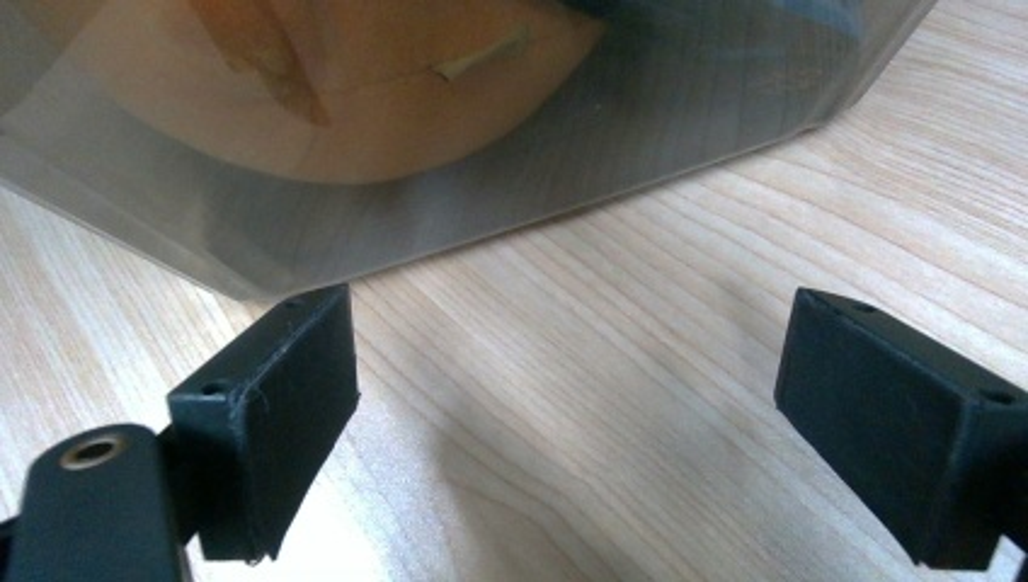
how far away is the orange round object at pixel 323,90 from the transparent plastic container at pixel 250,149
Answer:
18 mm
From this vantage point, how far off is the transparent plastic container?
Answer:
90 mm
